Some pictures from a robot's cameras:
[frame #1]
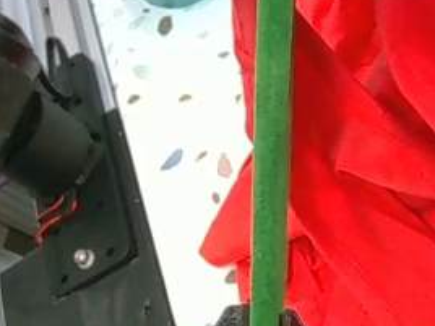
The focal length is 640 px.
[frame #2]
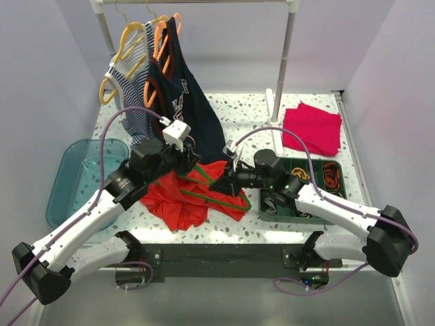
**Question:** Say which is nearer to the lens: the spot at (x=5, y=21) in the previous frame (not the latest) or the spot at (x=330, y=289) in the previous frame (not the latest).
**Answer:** the spot at (x=330, y=289) in the previous frame (not the latest)

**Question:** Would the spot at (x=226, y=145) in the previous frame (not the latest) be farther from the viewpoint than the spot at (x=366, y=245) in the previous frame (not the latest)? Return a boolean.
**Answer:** true

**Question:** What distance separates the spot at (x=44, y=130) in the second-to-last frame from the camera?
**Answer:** 430 millimeters

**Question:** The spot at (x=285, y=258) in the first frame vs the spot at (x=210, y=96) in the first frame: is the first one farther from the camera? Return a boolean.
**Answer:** false

